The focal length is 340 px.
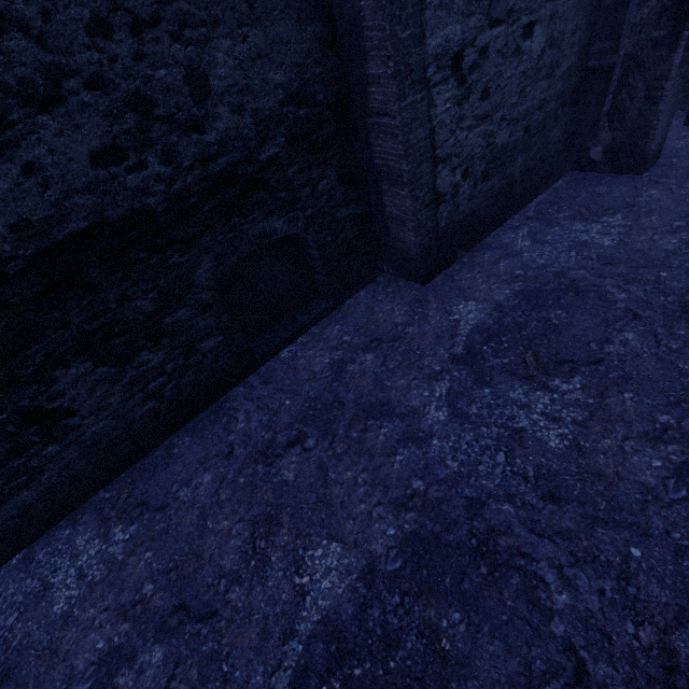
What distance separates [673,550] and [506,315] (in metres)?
2.61

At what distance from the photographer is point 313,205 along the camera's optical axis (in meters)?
4.30

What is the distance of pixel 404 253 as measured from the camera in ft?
16.5

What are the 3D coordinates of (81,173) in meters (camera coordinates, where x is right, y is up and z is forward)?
(-2.13, 1.38, 2.78)

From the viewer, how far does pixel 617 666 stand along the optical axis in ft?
6.62

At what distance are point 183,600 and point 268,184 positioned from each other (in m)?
4.07

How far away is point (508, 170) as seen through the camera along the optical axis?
5246 millimetres

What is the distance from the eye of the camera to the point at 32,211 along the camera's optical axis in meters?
2.69

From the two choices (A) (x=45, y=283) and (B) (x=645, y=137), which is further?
(B) (x=645, y=137)

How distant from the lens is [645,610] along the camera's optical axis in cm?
215

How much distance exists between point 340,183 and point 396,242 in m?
1.15

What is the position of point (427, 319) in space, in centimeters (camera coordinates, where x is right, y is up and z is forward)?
(111, 34, 459)

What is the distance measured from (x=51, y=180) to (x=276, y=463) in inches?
123

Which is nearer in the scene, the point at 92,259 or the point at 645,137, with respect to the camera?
the point at 92,259

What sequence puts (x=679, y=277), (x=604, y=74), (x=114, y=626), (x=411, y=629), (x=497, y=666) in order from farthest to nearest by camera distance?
(x=604, y=74), (x=679, y=277), (x=114, y=626), (x=411, y=629), (x=497, y=666)

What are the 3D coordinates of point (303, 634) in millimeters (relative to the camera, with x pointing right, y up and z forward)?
(-303, -2124, 2521)

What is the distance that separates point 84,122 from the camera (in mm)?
2672

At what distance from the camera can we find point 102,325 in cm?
332

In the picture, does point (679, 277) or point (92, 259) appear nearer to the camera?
point (92, 259)

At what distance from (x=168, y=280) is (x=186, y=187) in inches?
36.4

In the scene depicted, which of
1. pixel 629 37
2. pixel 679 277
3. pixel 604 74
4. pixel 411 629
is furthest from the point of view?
pixel 604 74

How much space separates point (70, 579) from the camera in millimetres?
3305

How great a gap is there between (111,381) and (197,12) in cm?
343
